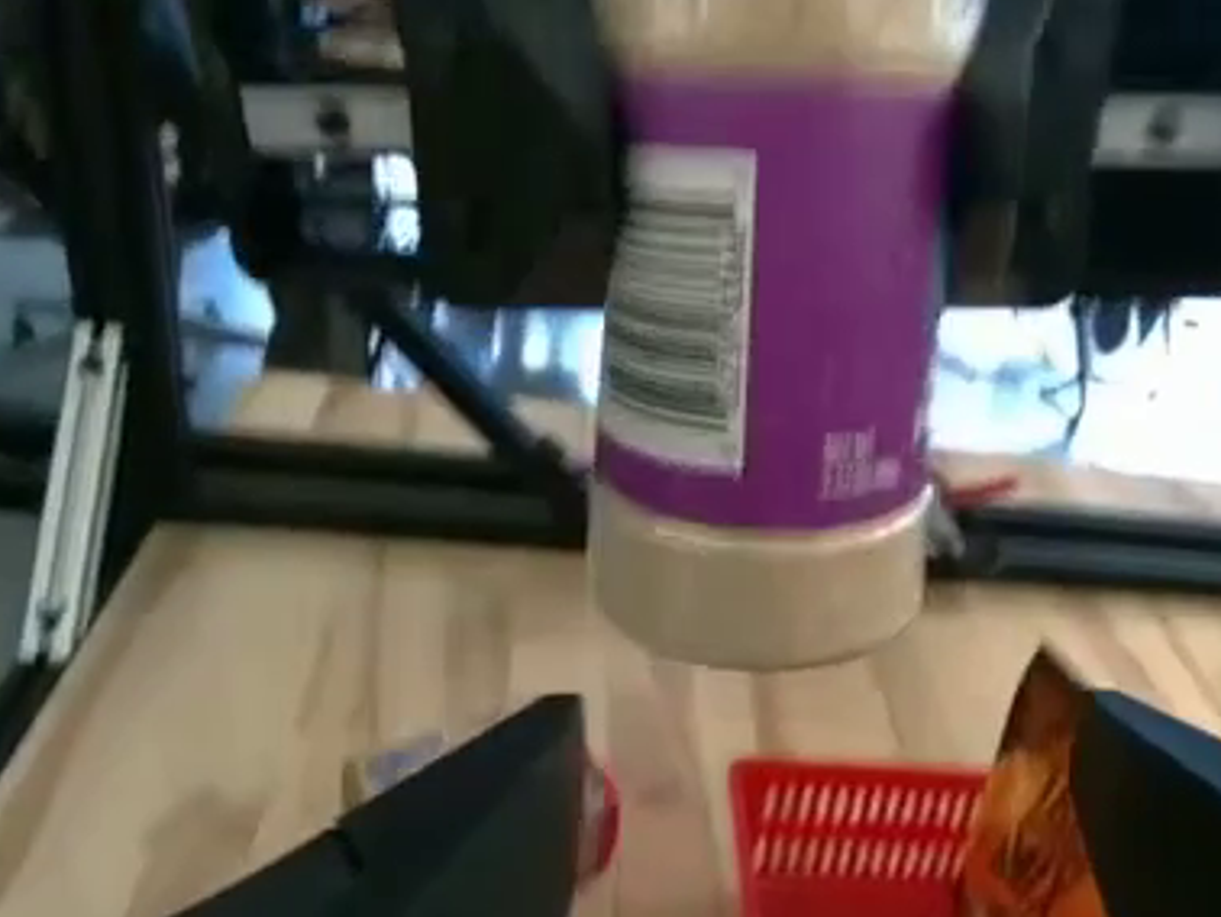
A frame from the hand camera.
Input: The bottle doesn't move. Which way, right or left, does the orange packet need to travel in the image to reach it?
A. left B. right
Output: A
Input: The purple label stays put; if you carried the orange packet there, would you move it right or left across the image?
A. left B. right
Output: A
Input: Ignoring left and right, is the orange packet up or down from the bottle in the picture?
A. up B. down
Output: B
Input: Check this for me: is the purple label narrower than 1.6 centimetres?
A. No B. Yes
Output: A
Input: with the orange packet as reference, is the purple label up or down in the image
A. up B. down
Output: A
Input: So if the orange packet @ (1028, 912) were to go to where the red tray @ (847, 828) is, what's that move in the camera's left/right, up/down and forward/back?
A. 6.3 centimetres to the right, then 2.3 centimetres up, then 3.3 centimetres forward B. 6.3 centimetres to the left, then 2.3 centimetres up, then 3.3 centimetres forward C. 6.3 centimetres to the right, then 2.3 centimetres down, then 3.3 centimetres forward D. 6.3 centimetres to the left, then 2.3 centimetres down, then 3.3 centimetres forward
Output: B
